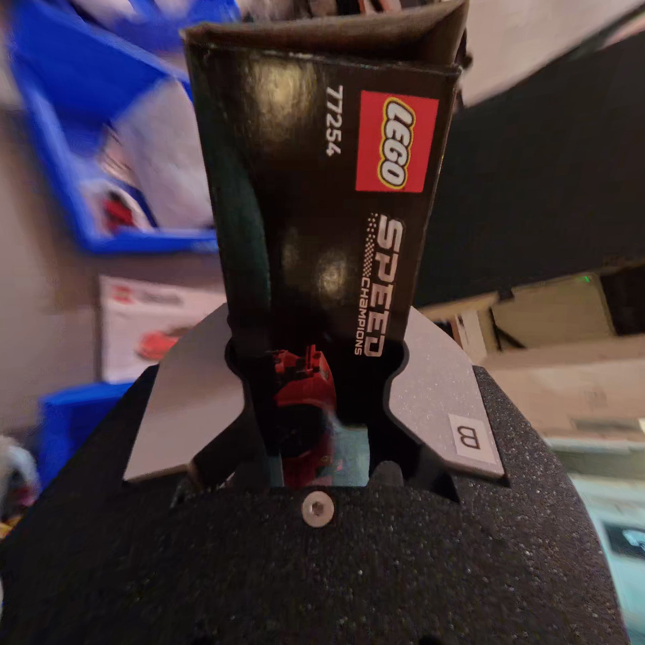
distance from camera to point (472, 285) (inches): 16.1
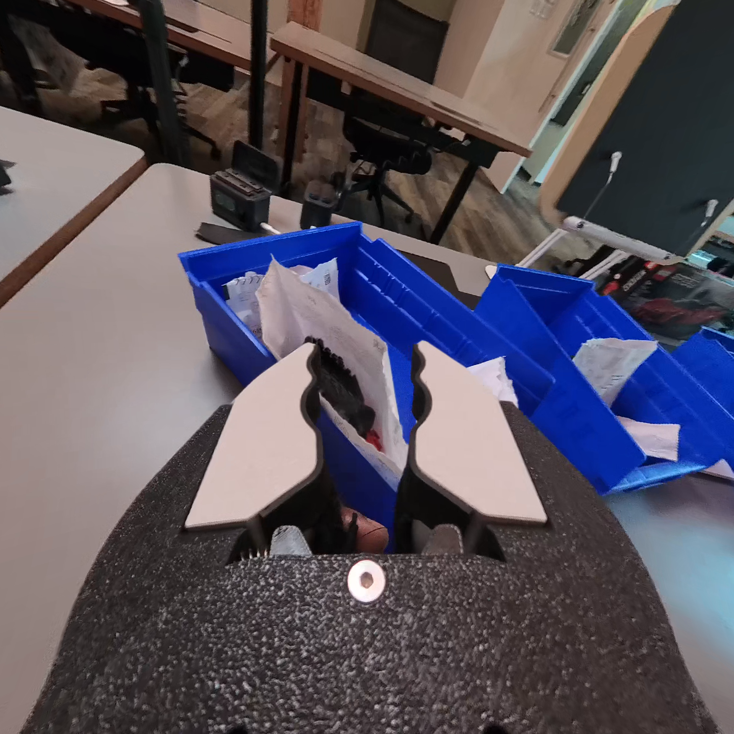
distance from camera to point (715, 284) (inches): 24.6
